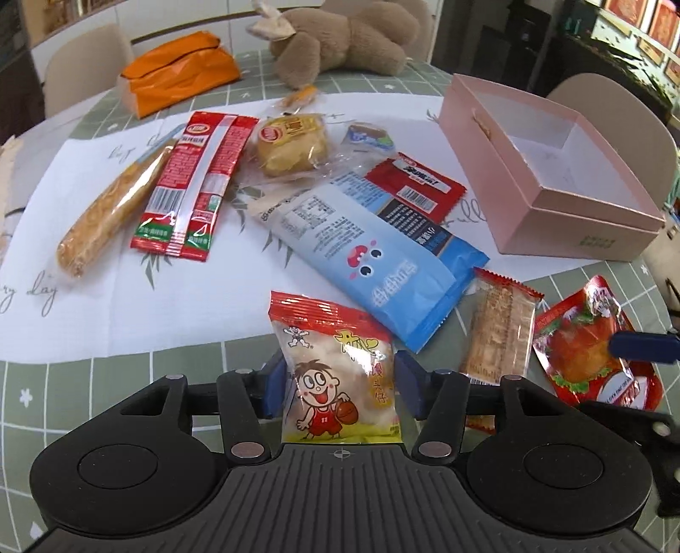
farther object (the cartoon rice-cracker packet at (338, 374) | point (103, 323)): point (103, 323)
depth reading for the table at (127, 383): 14cm
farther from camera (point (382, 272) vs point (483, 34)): point (483, 34)
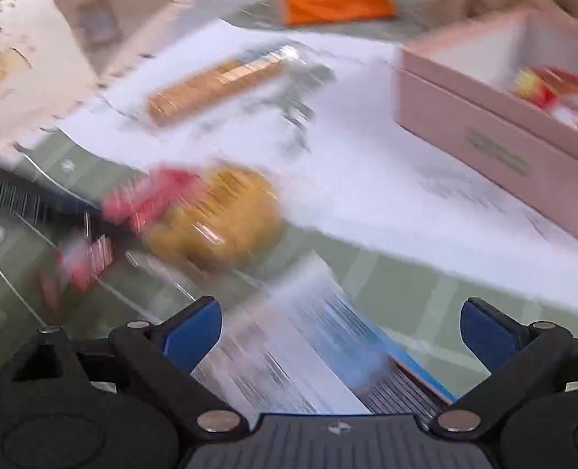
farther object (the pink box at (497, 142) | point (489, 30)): point (489, 30)
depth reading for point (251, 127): 34cm
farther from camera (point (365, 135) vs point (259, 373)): point (365, 135)
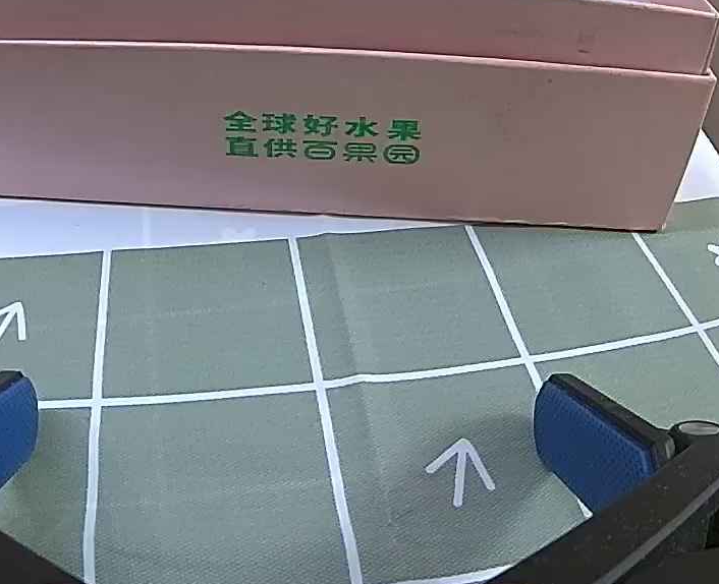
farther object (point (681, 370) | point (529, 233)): point (529, 233)
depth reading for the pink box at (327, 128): 18cm
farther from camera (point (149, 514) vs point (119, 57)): point (119, 57)
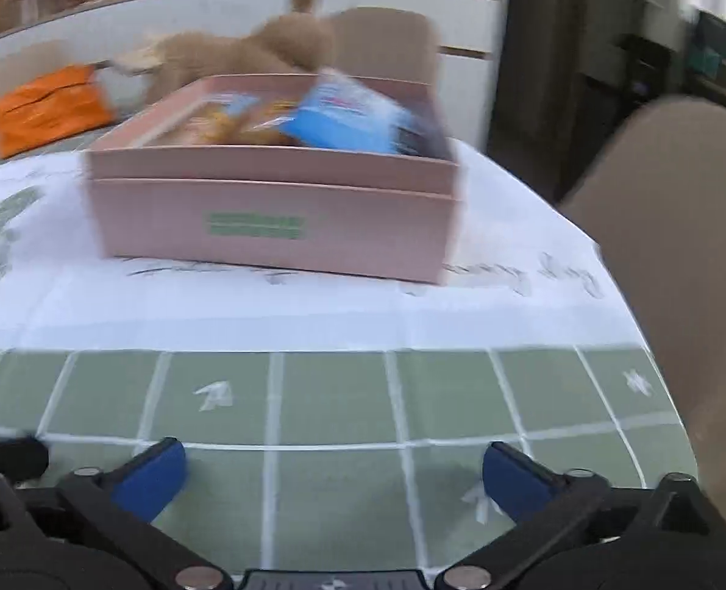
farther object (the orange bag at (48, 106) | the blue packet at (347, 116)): the orange bag
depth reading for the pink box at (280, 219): 22cm
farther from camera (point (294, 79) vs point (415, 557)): point (294, 79)
